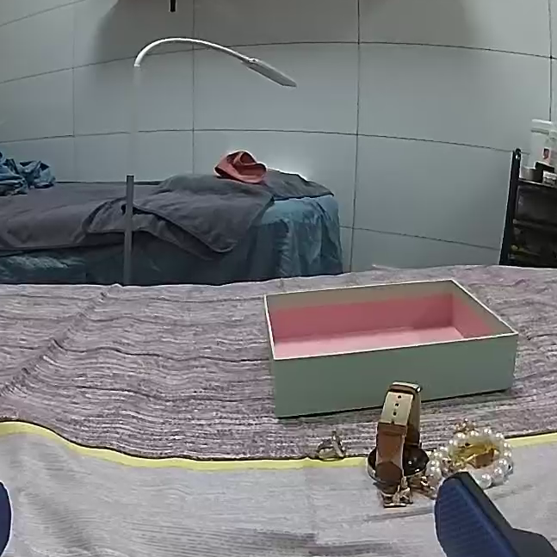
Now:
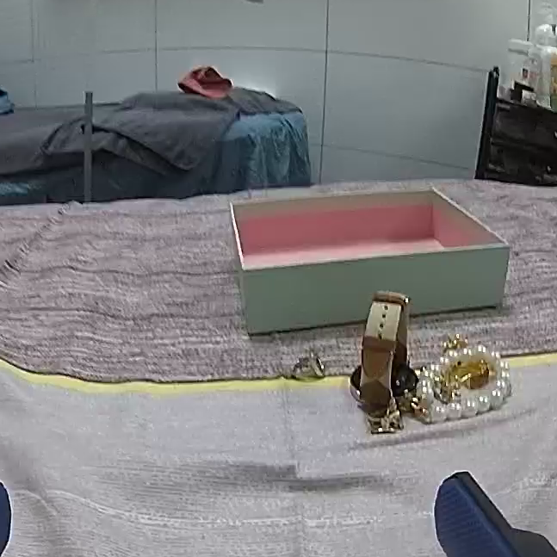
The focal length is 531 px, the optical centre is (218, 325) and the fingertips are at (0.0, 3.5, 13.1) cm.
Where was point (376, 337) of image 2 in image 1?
[389, 423]
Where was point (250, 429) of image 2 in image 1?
[277, 502]
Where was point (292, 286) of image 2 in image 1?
[318, 374]
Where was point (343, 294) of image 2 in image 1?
[364, 382]
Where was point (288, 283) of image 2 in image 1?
[316, 371]
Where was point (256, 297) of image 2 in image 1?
[285, 383]
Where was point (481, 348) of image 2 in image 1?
[488, 430]
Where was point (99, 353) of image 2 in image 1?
[142, 431]
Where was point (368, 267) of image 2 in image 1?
[390, 355]
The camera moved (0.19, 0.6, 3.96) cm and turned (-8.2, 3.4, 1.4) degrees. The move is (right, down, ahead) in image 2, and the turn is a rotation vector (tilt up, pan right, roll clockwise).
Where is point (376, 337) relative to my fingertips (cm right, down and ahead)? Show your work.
Match in image 1: (389, 423)
Lens distortion: too large to triangulate
Depth ≈ 26.2 cm
Right of the camera ≈ 8.0 cm
Down from the camera ≈ 0.6 cm
Offset = (right, down, depth) − fingertips = (8.0, 0.6, 26.2) − (0.0, 3.5, 13.1) = (8.0, -2.9, 13.1) cm
Between the fingers? no
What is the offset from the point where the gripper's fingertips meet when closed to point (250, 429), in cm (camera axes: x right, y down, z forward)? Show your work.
Match in image 1: (277, 502)
Lens distortion: too large to triangulate
Depth ≈ 27.3 cm
Right of the camera = (x − centre x) × depth / focal length = (250 − 218) × 27.3 / 531 = 1.6 cm
Down from the camera = (y − centre y) × depth / focal length = (429 − 325) × 27.3 / 531 = 5.3 cm
Offset = (right, down, depth) − fingertips = (1.6, 5.3, 27.3) − (0.0, 3.5, 13.1) = (1.6, 1.8, 14.2) cm
Between the fingers? no
